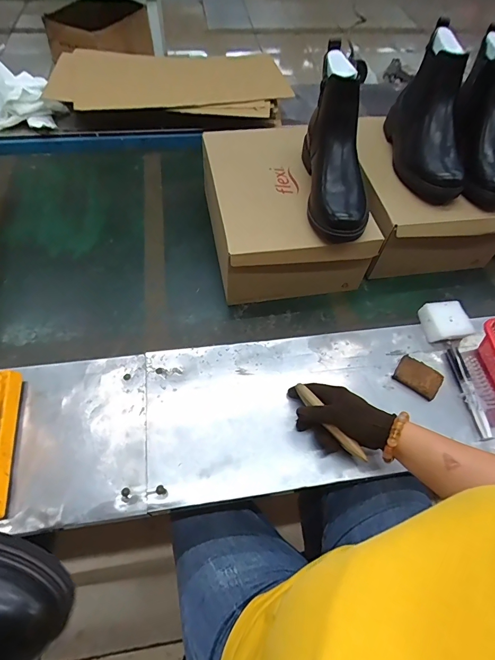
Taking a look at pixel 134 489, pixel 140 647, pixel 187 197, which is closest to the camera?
pixel 134 489

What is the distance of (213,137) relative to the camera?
2.296ft

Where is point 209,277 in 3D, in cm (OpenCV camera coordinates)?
(-7.3, -10.2, 70.9)

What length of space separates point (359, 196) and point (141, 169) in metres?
0.54

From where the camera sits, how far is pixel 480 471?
0.39m

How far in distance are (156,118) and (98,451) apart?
78.2 centimetres

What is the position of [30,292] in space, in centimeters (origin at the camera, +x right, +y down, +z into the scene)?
(-39.6, -6.9, 67.2)

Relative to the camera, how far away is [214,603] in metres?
0.46

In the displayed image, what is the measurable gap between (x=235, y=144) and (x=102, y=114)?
0.45 meters

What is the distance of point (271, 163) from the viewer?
678mm

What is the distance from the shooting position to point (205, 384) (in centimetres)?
56.3

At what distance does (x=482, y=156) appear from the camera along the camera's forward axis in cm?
61.5

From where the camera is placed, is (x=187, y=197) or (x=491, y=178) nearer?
(x=491, y=178)

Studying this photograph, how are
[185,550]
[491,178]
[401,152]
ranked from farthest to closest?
[401,152] > [491,178] > [185,550]

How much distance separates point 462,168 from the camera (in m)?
0.62

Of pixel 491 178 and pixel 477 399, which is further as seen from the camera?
pixel 491 178

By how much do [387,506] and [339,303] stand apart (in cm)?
34.0

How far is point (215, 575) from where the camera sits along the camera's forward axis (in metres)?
0.49

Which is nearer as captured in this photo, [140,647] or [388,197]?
[388,197]

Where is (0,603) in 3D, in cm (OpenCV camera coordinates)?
(-15.8, 17.5, 23.6)

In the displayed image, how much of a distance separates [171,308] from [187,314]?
0.106ft

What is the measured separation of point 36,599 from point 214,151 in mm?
679

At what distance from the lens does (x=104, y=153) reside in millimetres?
903
